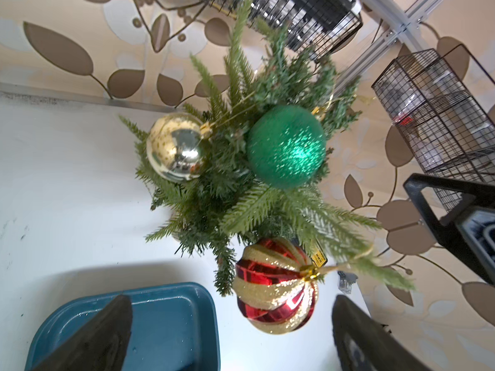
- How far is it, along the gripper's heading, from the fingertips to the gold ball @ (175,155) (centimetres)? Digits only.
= 9.6
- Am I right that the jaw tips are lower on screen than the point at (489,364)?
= no
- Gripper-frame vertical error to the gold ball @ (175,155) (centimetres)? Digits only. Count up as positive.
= 3.4
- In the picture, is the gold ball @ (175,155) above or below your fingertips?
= above
